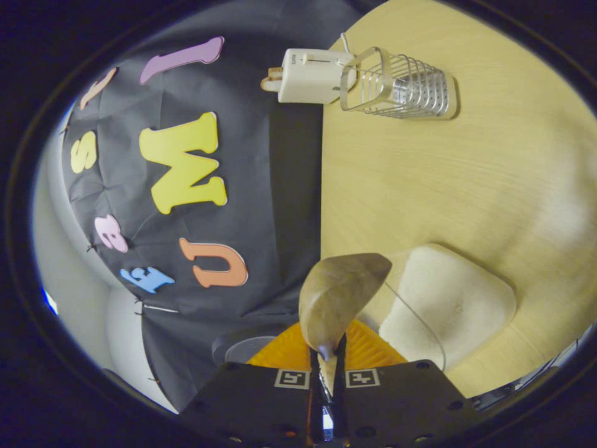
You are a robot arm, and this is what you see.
[request] Tell me the distance between the camera and the surface at (284, 393).
[reply] Roughly 49 mm.
[request] Could you estimate how far the surface at (365, 143) is from the camera?
[reply] Approximately 382 mm.
[request] Identify whichever of the surface at (475, 149) and the surface at (302, 111) lies farther from the camera.
[reply] The surface at (302, 111) is more distant.
